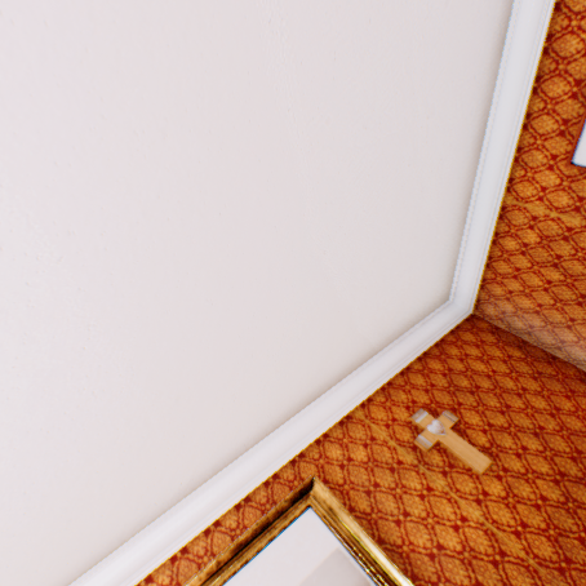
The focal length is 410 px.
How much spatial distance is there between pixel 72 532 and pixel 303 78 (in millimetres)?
2933

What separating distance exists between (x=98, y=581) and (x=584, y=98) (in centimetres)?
465

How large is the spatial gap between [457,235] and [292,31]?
278cm

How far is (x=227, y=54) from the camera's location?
1.75 meters

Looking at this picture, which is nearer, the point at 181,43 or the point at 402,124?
the point at 181,43

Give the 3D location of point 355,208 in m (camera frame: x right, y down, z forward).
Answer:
(0.42, -0.59, 2.85)

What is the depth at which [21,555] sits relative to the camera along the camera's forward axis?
2.29 meters

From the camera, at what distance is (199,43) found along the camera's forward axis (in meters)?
1.64

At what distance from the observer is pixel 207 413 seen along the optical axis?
281cm

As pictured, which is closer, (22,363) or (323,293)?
(22,363)

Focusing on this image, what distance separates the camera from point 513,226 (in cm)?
384

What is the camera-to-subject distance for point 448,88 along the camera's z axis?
2921 millimetres

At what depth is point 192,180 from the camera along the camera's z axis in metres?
1.92

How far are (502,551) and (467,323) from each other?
2182 millimetres

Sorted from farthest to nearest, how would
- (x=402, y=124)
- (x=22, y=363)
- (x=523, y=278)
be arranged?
(x=523, y=278) → (x=402, y=124) → (x=22, y=363)

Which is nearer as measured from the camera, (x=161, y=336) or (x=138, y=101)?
(x=138, y=101)

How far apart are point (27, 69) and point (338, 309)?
99.1 inches

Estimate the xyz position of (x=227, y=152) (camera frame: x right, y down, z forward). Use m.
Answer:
(-0.33, -0.69, 1.98)

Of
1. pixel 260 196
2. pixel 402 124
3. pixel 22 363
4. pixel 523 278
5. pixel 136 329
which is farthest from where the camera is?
pixel 523 278

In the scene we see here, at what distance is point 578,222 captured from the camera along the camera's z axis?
3429 millimetres

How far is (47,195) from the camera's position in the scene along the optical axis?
5.00ft

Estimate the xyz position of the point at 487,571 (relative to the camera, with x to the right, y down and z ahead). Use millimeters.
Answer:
(1207, 1741, 2806)

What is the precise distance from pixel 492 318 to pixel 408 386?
129cm
